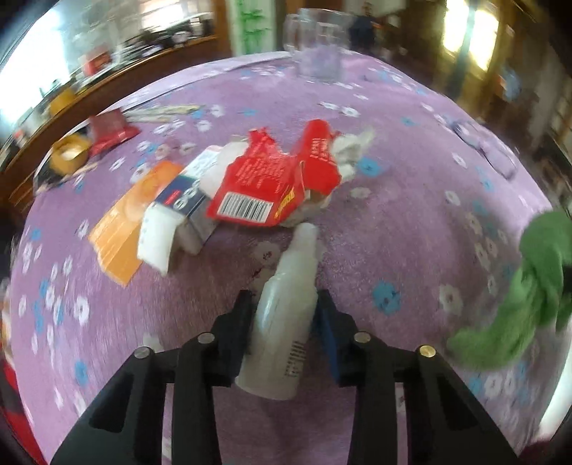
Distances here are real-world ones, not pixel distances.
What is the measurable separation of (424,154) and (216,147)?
0.229m

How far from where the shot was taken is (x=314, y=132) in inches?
4.87

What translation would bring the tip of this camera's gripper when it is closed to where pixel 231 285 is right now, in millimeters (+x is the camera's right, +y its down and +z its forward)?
(-34, -6, 4)

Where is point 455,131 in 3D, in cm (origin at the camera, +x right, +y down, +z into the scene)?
(28.7, -18.1, 25.0)

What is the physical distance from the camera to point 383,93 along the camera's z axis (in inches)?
12.06

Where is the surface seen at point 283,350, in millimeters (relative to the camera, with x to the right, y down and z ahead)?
(0, 49, 89)

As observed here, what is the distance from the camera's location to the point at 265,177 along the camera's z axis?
13.5 cm

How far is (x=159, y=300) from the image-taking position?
128 millimetres

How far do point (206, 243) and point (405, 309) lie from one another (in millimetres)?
143

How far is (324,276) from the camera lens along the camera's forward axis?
137 millimetres

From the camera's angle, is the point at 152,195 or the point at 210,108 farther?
the point at 210,108

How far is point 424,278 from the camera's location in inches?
5.20

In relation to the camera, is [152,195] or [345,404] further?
[152,195]

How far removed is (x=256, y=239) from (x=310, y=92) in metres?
0.275

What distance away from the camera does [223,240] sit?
0.498 feet

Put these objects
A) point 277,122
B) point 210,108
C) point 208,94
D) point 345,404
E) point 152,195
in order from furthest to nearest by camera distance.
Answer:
point 208,94 > point 210,108 > point 277,122 > point 152,195 > point 345,404

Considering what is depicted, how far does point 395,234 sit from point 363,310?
0.216ft

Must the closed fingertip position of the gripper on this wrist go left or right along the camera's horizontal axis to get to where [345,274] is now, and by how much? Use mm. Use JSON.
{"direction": "right", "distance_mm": 40}

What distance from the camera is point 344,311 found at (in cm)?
12.4

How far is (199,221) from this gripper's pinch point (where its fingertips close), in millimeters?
71

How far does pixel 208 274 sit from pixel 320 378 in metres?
0.095

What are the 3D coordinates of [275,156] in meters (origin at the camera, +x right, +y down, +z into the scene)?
(-0.006, -0.058, 0.146)

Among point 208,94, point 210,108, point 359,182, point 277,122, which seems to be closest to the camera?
point 359,182

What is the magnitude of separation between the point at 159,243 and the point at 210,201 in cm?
4.1

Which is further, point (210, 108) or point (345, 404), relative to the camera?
point (210, 108)

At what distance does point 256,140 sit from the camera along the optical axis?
0.491 ft

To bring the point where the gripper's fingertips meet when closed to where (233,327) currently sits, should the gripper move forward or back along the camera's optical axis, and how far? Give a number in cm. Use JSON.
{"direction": "back", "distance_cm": 4.4}
